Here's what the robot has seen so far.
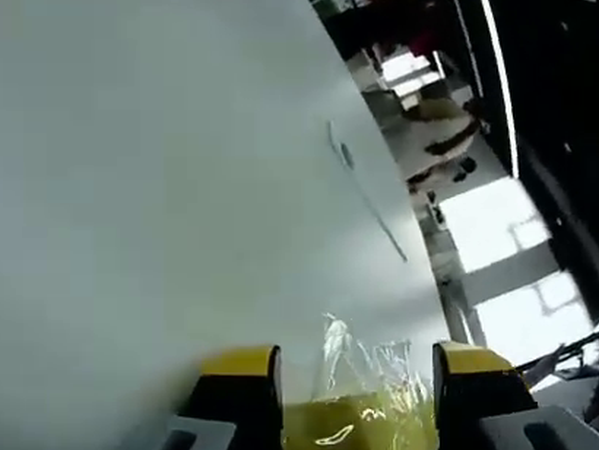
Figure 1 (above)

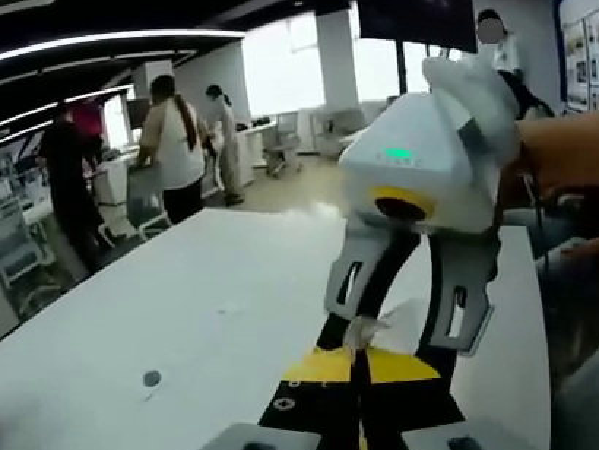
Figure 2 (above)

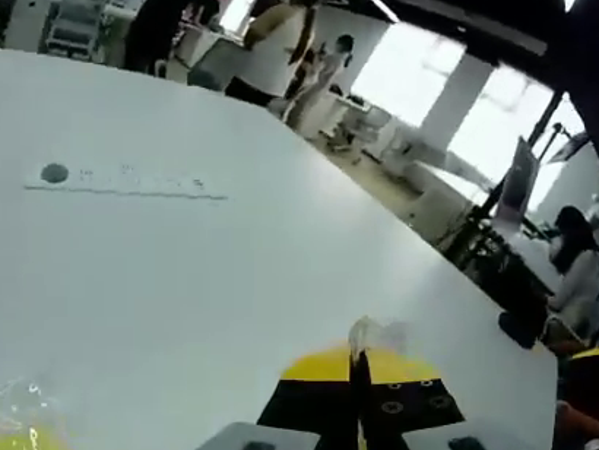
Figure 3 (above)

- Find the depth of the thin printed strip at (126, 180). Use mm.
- 349 mm
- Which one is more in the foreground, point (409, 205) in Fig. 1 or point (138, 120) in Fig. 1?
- point (138, 120) in Fig. 1
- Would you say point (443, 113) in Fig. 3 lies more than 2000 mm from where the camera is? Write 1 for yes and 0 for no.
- 1
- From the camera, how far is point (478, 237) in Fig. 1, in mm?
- 4773 mm
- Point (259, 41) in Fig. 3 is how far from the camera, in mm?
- 1736 mm
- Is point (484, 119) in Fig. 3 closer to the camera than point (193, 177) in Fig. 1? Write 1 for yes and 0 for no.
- 0
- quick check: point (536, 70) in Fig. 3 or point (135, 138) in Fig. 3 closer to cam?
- point (135, 138) in Fig. 3
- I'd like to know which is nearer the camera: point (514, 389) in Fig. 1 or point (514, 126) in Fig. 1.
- point (514, 389) in Fig. 1
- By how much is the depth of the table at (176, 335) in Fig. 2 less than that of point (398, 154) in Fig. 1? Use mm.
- 1499 mm
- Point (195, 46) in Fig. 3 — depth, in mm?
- 4395 mm
